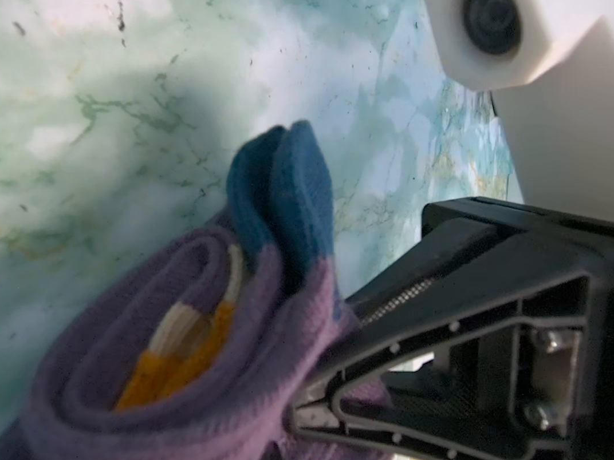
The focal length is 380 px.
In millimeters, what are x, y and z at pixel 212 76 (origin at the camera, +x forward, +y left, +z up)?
(112, 29, 43)

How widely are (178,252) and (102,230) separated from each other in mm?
18

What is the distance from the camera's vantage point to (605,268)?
0.097m

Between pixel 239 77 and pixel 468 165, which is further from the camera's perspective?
pixel 468 165

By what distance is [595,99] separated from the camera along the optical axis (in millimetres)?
104

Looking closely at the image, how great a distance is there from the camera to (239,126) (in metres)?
0.122

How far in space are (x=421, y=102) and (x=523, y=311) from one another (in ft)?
0.626

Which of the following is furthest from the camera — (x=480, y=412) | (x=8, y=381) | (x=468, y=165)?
(x=468, y=165)

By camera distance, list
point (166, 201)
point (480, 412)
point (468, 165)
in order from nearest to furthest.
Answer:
point (166, 201) < point (480, 412) < point (468, 165)

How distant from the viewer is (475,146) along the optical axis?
0.383 metres

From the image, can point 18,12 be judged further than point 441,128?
No

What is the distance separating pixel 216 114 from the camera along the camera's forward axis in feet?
0.371

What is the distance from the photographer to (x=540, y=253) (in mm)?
104

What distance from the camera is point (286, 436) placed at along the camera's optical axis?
0.102 meters

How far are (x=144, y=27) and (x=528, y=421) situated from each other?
0.139 metres

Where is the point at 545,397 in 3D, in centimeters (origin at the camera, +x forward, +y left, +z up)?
(10.9, -6.0, -4.1)

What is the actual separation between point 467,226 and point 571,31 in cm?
5.6

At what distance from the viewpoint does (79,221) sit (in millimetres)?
78

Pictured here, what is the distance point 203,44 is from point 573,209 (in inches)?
4.76

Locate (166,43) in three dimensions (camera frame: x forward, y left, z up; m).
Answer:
(0.099, 0.038, 0.046)

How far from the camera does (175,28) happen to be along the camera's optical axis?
0.102 m

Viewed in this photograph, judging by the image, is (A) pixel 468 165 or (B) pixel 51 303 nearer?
(B) pixel 51 303

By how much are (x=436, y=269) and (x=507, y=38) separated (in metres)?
0.058
